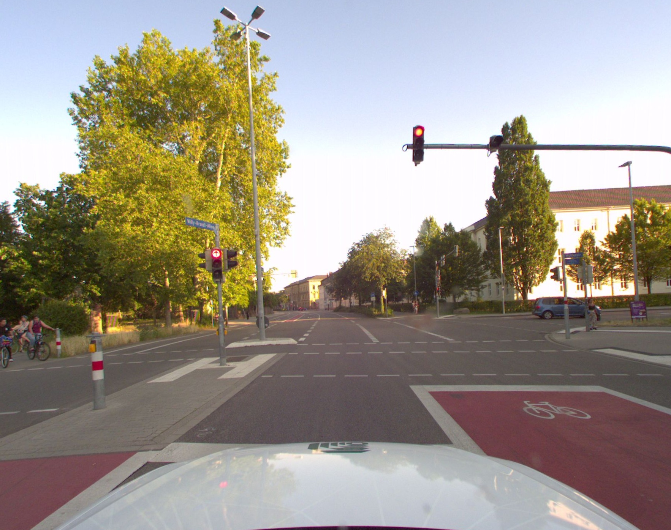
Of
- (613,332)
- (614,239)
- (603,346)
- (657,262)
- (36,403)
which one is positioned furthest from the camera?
(614,239)

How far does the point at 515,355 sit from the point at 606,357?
226cm

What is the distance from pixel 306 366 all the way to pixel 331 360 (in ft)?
4.52

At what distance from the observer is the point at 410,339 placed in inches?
623

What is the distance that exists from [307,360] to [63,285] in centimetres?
4237

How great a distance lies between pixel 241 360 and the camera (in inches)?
432

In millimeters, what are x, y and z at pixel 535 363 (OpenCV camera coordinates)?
(5059, 2486, 9139)

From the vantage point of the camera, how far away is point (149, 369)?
10.1 metres

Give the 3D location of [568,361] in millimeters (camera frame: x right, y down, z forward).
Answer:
(6114, 2519, 9509)

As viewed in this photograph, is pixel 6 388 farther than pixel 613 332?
No

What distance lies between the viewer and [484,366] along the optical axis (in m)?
8.85

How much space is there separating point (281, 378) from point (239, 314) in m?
61.7

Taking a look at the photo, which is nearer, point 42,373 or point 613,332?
point 42,373

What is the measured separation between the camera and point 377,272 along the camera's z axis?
40.9 metres

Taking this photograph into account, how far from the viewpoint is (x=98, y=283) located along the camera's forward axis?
45.1 m

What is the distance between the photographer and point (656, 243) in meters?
40.0

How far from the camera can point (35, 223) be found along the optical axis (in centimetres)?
3975

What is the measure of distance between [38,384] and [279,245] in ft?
114

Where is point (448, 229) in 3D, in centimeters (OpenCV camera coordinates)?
(1449, -443, 4822)

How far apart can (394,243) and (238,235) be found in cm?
1795

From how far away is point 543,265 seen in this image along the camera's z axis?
3873 centimetres

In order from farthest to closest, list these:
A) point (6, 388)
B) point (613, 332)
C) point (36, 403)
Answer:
point (613, 332), point (6, 388), point (36, 403)

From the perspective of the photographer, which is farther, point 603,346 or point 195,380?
point 603,346
